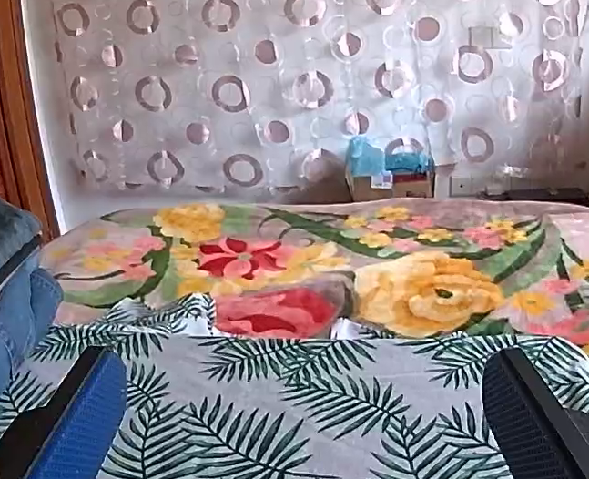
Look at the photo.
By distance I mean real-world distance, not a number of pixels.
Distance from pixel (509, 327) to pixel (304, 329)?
37.5 cm
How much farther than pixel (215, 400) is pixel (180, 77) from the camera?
177.0 cm
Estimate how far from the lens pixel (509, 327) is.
99.6 cm
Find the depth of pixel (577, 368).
45.6 cm
